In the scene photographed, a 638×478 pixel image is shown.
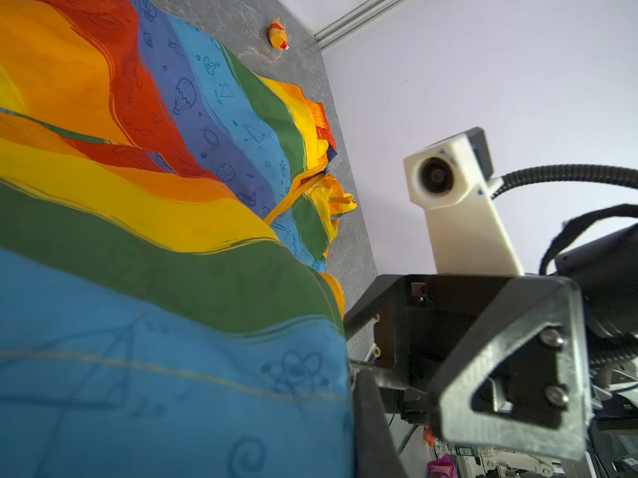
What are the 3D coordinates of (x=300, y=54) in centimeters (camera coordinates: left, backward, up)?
(3.9, -59.8, 38.4)

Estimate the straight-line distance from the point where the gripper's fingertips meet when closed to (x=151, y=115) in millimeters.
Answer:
263

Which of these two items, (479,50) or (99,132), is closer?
(99,132)

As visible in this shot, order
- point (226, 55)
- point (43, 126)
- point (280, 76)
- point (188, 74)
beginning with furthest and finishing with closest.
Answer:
point (280, 76)
point (226, 55)
point (188, 74)
point (43, 126)

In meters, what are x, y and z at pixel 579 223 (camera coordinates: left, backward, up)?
(-0.153, -0.146, 0.009)

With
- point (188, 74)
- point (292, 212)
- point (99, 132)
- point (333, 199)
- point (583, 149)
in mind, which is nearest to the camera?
point (99, 132)

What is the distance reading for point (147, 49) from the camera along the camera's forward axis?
235 mm

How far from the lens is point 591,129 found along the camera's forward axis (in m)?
0.535

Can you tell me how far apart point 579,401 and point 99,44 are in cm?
33.3

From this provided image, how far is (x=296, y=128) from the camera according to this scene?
0.364 metres

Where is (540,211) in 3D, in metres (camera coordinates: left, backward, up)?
(-0.529, -0.600, 0.062)

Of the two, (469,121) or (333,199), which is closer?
(333,199)

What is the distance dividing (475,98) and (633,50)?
0.289 m

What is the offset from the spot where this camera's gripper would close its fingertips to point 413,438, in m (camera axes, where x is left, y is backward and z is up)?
(-0.240, -0.588, -0.431)

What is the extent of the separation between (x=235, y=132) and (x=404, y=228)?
0.553 metres

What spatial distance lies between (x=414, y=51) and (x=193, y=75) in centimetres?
61.4

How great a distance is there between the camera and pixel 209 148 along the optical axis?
0.275m

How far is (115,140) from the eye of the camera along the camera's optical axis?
0.225 meters

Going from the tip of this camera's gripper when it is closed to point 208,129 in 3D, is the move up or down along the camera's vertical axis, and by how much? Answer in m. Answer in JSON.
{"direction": "up", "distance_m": 0.150}

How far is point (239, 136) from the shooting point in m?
0.290

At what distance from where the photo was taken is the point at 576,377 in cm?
8.4

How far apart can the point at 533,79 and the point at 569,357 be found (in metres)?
0.730

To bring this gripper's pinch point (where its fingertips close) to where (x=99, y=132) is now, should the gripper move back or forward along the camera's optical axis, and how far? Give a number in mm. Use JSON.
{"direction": "forward", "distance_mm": 121}

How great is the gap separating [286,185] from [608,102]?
0.706 meters

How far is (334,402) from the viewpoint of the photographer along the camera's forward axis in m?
0.073

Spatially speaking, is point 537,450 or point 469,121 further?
point 469,121

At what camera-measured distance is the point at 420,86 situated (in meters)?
0.662
